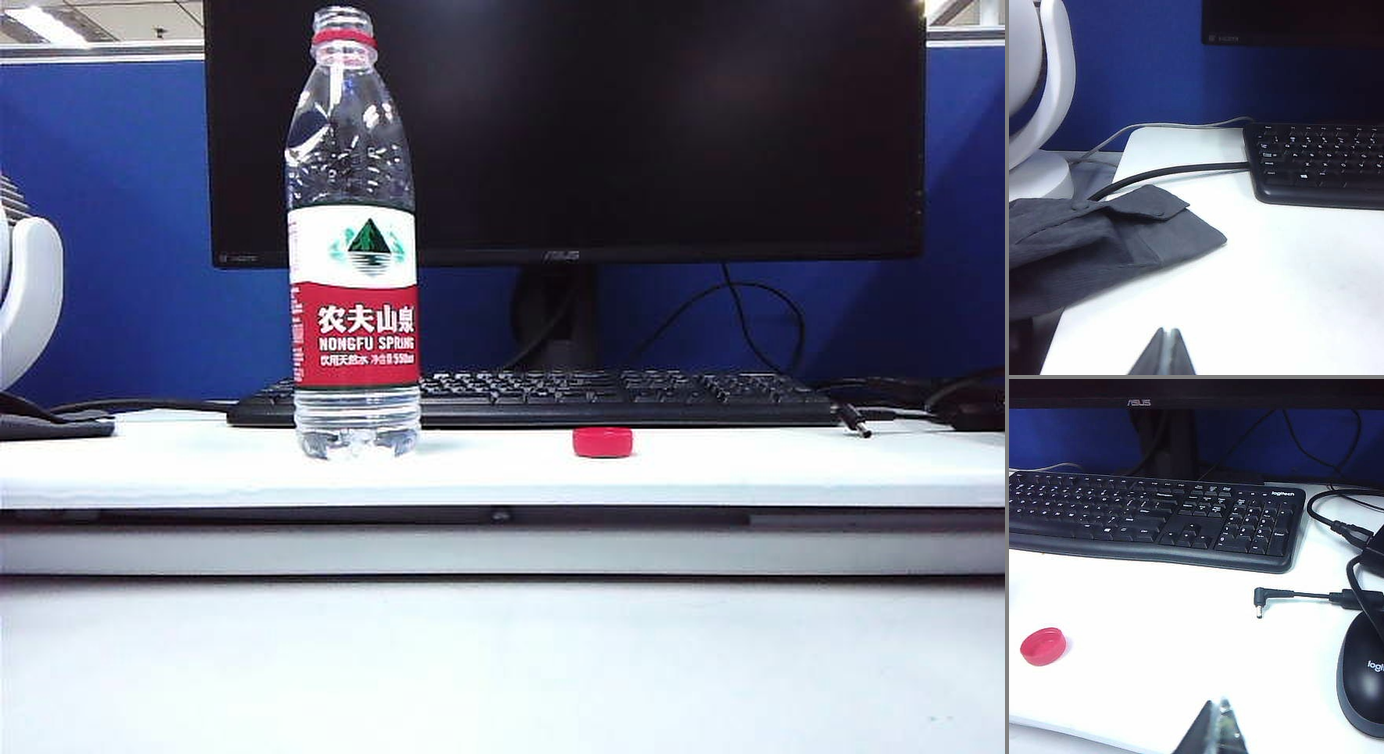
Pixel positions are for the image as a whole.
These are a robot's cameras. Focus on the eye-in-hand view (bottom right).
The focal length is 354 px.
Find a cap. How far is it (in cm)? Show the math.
Location: (1043, 646)
Opposite edges: (1034, 632), (1054, 661)
Apparent size = sqrt((1054 - 1034)^2 + (661 - 632)^2) = 35 px
Physical size ≈ 3.0 cm
Distance from the camera = focal length * physical size / apparent size = 354 * 3.0 / 35 = 30.3 cm
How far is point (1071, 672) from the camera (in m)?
0.28
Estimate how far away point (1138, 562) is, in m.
0.40
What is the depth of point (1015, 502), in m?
0.47
